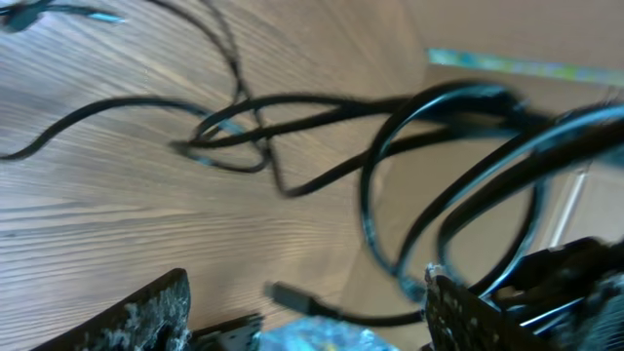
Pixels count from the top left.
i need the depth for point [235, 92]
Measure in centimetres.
about 43.2 cm
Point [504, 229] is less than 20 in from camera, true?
no
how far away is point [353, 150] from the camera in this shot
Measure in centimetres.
about 74.9 cm
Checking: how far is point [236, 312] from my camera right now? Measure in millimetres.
about 586 mm
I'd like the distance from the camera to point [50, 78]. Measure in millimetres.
about 272 mm
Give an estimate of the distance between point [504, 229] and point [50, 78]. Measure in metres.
about 0.901 m
